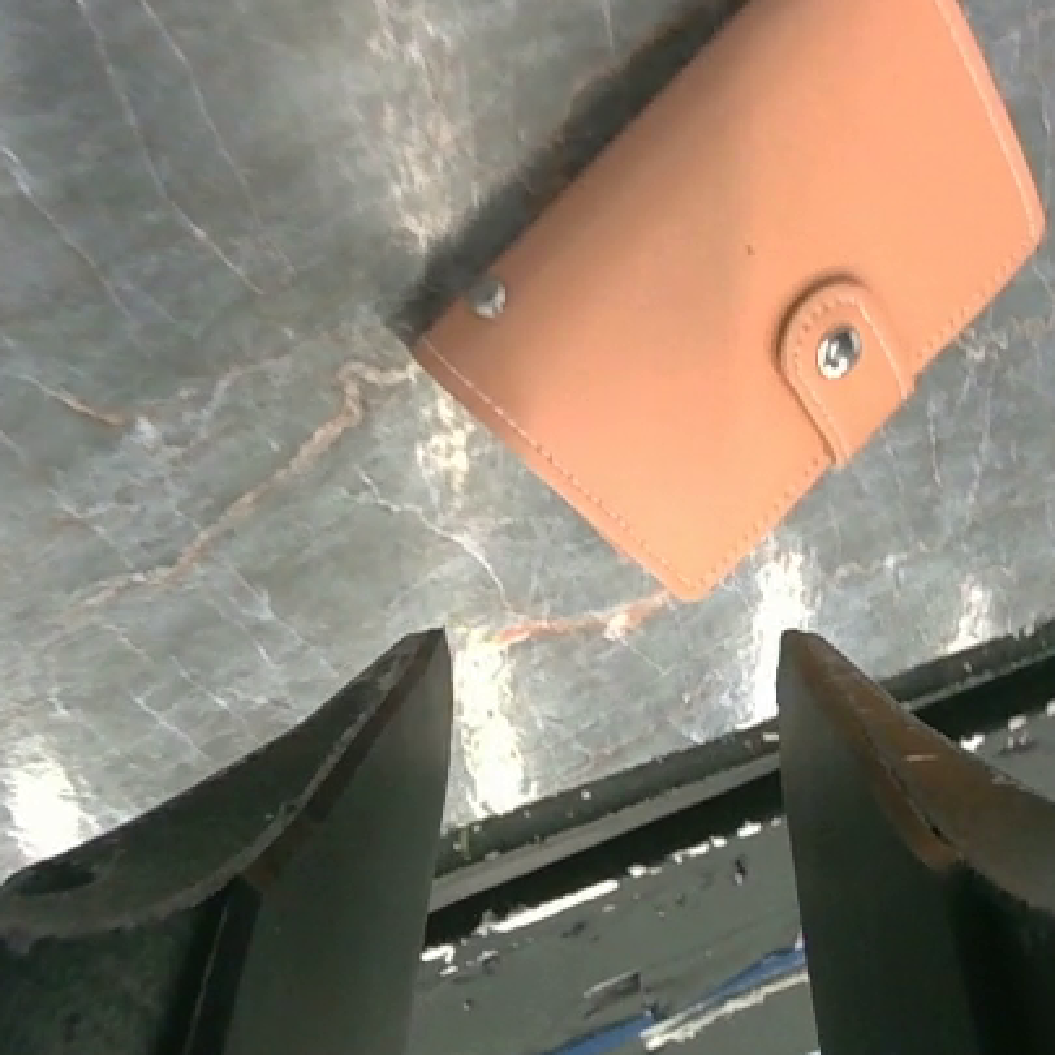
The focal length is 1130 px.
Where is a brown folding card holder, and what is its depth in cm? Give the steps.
Position in the image: (689, 345)
Opposite edges: (551, 484), (976, 46)
Span in the image = √((976 - 551)² + (484 - 46)²) = 610 px
Real span ≈ 10.3 cm
Distance = focal length · real span / span in the image = 1130 · 10.3 / 610 = 19.1 cm
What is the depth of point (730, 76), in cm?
17.9
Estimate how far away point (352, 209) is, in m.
0.177
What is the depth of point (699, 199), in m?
0.183
